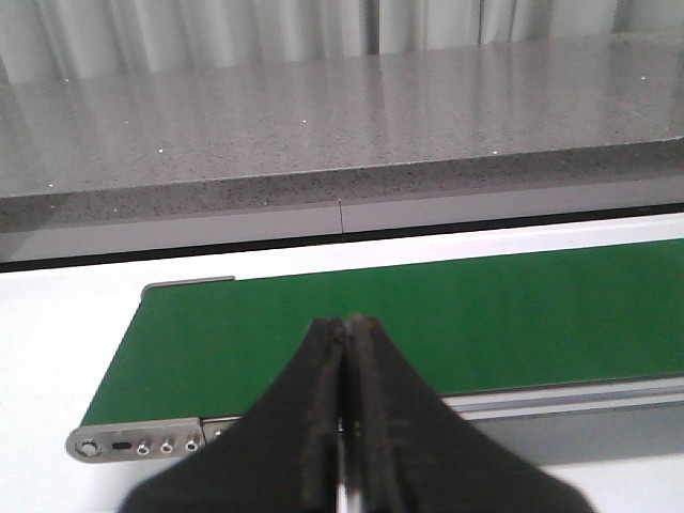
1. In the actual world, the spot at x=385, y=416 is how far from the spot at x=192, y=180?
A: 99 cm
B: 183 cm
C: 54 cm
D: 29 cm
C
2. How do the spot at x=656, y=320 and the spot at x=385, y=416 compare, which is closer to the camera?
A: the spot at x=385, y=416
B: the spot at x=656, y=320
A
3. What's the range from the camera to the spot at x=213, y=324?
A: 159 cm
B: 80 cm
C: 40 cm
C
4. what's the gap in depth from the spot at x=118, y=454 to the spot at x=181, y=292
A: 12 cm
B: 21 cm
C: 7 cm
A
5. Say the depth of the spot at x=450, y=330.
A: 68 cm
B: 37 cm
B
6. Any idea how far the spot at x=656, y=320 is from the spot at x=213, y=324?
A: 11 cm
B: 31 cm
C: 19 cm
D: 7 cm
B
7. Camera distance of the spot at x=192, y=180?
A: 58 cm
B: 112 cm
A
